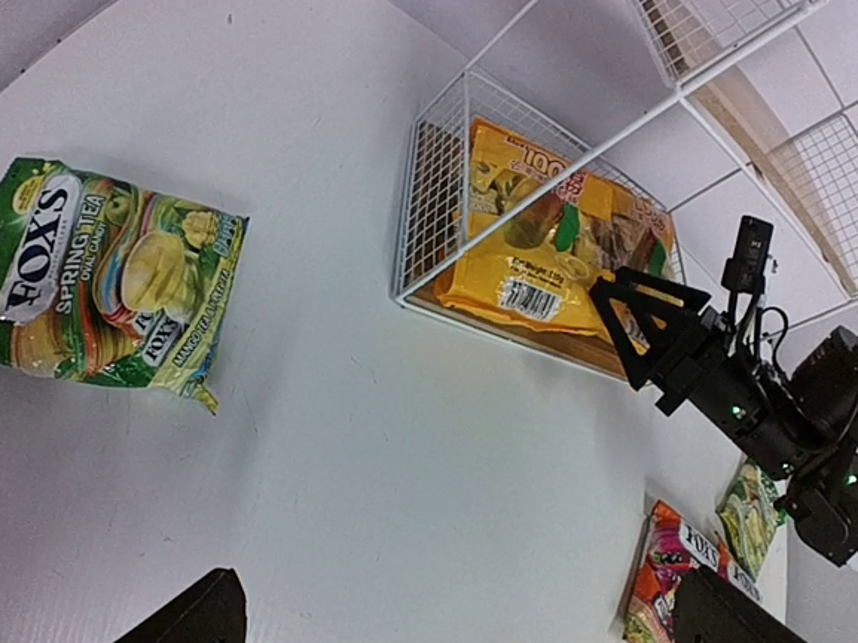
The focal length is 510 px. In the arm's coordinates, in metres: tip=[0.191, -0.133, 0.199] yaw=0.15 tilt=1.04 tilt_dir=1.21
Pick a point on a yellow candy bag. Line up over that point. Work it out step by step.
Yellow candy bag: pixel (530, 277)
Going straight down, the gripper lands at: (221, 555)
Offset right in the picture ≈ 0.161 m
Offset up in the picture ≈ 0.192 m
Picture right, in the arm's axes = (cos(yaw), sin(yaw)) = (cos(0.15), sin(0.15)) = (0.989, 0.149)
Picture up, in the arm's axes = (-sin(yaw), cos(yaw)) = (-0.149, 0.989)
Move = offset right · picture right + offset up · picture up = 0.161 · (0.989, 0.149) + 0.192 · (-0.149, 0.989) = (0.131, 0.214) m
Goal = tip + move = (0.191, -0.133) + (0.131, 0.214) = (0.322, 0.081) m
Length of the move = √(0.131² + 0.214²) = 0.251 m
Lined up before the move (within 0.02 m)? 0.251 ≥ 0.02, so no
